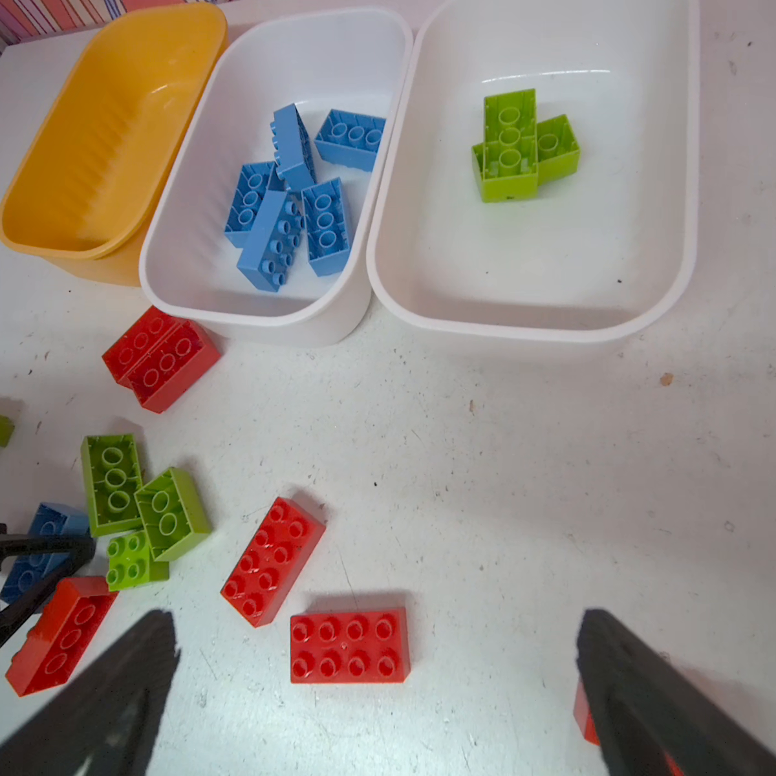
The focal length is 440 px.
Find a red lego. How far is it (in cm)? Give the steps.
Position in the image: (290, 531)
Opposite edges: (246, 549), (296, 577)
Span in pixels = √((296 − 246)² + (577 − 549)²) = 57 px
Physical span ≈ 3.5 cm
Distance = focal length × physical span / span in pixels = 440 × 3.5 / 57 = 27.0 cm
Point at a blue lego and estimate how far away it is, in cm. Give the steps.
Position in the image: (350, 136)
Opposite edges: (342, 165), (354, 113)
Span in pixels = √((354 − 342)² + (165 − 113)²) = 53 px
Physical span ≈ 4.3 cm
Distance = focal length × physical span / span in pixels = 440 × 4.3 / 53 = 35.7 cm
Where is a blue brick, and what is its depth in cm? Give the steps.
Position in the image: (328, 235)
Opposite edges: (322, 183), (333, 273)
Span in pixels = √((333 − 322)² + (273 − 183)²) = 91 px
Physical span ≈ 7.1 cm
Distance = focal length × physical span / span in pixels = 440 × 7.1 / 91 = 34.3 cm
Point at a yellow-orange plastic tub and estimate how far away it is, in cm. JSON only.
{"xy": [91, 176], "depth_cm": 42.7}
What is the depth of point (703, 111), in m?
0.294
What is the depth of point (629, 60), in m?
0.301
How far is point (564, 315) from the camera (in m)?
0.275
